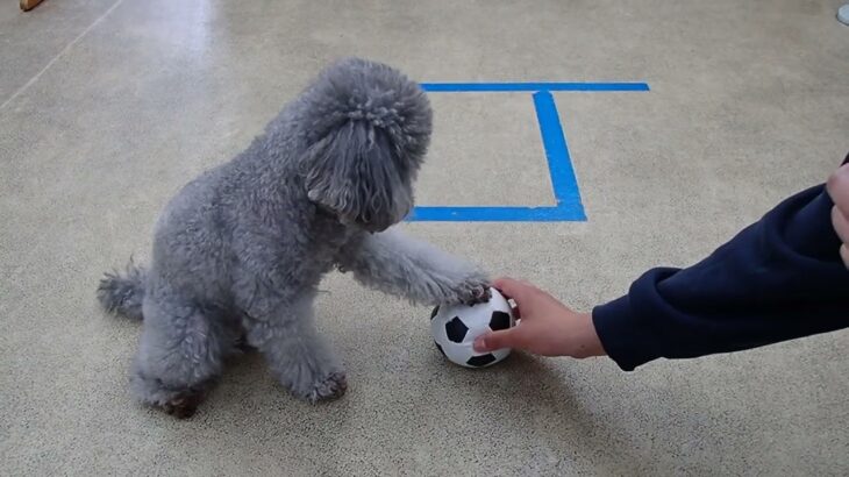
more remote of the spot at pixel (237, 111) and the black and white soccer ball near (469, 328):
the spot at pixel (237, 111)
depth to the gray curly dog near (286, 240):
1.11 m
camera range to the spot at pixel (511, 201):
1.50 m
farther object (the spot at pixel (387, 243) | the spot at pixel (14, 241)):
the spot at pixel (14, 241)
